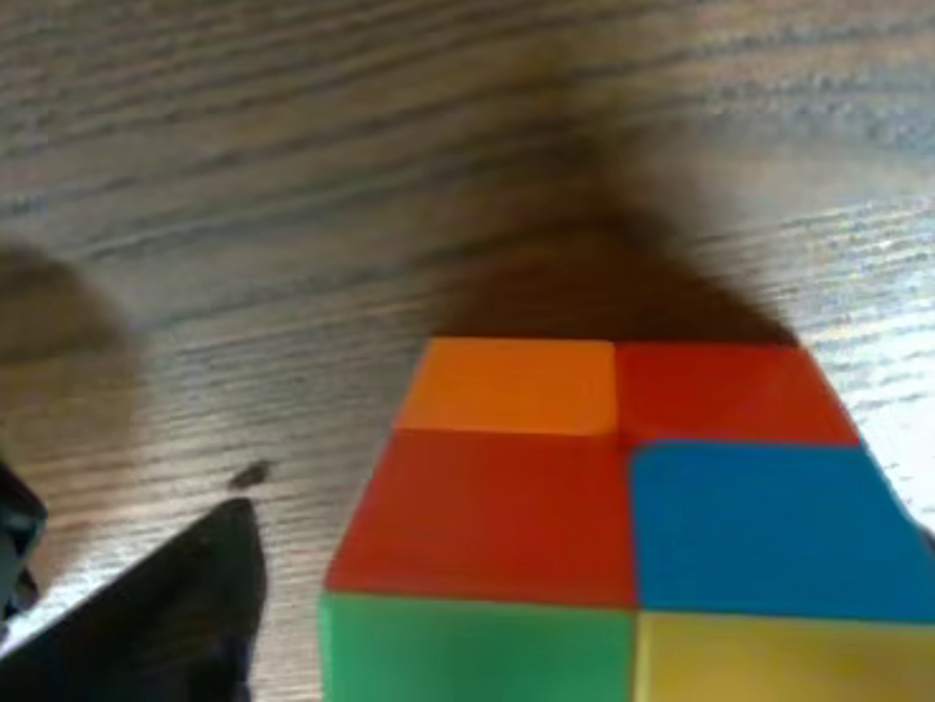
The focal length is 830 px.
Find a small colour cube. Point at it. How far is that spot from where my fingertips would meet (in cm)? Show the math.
Where the fingertips would meet: at (525, 545), depth ≈ 9.5 cm
Small colour cube: at (632, 538), depth ≈ 6.8 cm
Forward = object depth - fingertip depth = 6.8 - 9.5 = -2.7 cm
Right of the fingertips ≈ 0.9 cm
Down from the fingertips ≈ -1.0 cm
Total distance = √(forward² + right² + down²) = √((-2.7)² + 0.9² + (-1.0)²) = 3.0 cm
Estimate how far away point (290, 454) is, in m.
0.12
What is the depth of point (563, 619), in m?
0.06
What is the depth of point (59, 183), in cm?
10.7
